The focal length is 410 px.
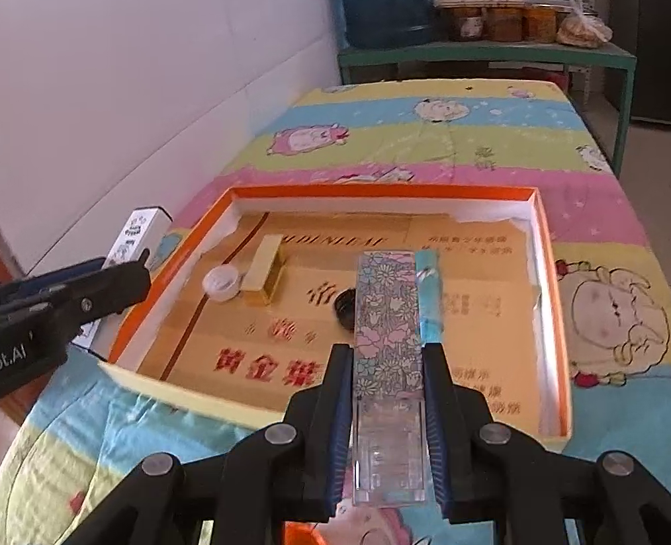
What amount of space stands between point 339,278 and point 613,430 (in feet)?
0.727

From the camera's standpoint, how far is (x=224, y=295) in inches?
12.35

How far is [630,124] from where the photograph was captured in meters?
1.535

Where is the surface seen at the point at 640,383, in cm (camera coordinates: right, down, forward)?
(18.6, 7.3, 19.2)

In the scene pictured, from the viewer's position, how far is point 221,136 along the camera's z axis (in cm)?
54.9

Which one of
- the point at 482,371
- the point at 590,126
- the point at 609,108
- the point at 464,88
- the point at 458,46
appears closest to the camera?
the point at 482,371

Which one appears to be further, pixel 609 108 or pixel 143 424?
pixel 609 108

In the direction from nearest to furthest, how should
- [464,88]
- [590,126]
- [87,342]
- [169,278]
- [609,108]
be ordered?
[87,342]
[169,278]
[464,88]
[590,126]
[609,108]

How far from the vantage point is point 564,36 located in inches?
32.00

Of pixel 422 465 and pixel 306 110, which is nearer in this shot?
pixel 422 465

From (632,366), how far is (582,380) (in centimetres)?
3.9

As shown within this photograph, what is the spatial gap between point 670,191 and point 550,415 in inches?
58.58

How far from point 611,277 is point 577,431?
0.457 feet

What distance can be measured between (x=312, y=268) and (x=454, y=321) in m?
0.124

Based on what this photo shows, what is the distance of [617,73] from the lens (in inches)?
63.28

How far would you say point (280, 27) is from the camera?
675 mm

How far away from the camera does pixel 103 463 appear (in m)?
0.226

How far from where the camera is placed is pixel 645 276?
25.2 centimetres

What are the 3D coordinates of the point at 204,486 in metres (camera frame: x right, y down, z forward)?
(-0.026, 0.041, 0.068)

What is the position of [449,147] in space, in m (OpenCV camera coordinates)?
(0.138, -0.154, 0.465)

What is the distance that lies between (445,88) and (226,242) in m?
0.495

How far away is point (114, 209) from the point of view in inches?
14.89
